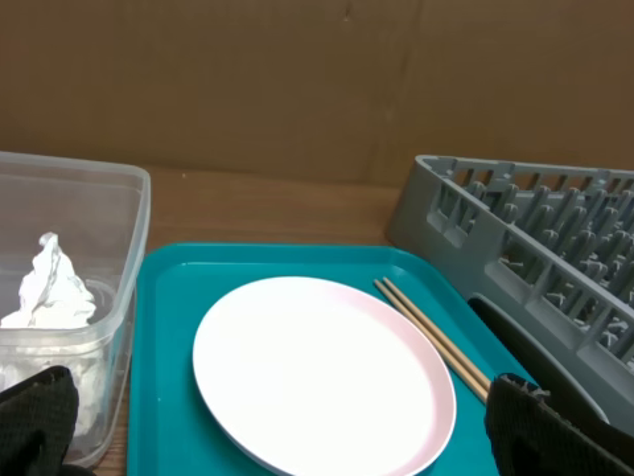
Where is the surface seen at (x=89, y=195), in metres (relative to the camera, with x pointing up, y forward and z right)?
(0.032, 0.311, -0.173)

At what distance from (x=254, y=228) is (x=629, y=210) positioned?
1.928 ft

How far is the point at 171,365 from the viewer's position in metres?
0.296

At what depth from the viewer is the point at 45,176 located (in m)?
0.297

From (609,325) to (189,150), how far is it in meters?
0.498

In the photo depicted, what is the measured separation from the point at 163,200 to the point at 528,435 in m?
0.479

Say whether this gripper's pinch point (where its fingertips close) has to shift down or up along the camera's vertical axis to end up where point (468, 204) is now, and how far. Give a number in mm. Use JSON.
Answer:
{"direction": "up", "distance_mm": 68}

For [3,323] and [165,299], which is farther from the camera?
[165,299]

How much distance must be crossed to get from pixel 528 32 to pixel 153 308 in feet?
2.011

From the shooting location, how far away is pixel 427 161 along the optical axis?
51.9cm

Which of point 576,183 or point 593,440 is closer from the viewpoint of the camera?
point 593,440

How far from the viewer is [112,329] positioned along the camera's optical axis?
0.182m

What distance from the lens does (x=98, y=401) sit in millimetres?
214

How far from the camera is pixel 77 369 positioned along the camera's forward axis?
0.185 m

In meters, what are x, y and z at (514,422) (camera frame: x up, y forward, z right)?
(-0.037, 0.088, 0.039)

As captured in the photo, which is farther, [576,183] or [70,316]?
[576,183]

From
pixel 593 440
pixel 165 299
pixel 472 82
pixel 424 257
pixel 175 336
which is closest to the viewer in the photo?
pixel 593 440

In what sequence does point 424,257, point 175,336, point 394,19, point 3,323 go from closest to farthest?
point 3,323 → point 175,336 → point 424,257 → point 394,19

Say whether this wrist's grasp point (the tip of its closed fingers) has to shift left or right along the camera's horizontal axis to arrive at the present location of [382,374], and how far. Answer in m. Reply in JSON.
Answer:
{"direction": "right", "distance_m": 0.057}

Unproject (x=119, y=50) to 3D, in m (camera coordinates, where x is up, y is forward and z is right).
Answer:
(0.223, 0.493, -0.236)

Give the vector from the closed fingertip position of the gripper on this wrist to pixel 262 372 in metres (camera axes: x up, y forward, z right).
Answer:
(-0.062, 0.210, -0.031)

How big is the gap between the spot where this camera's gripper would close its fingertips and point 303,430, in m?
0.199

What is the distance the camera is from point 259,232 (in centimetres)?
48.6

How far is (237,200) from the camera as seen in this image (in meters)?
0.541

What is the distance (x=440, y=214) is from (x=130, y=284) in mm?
352

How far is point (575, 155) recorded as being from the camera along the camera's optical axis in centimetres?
76.1

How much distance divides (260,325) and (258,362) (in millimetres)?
37
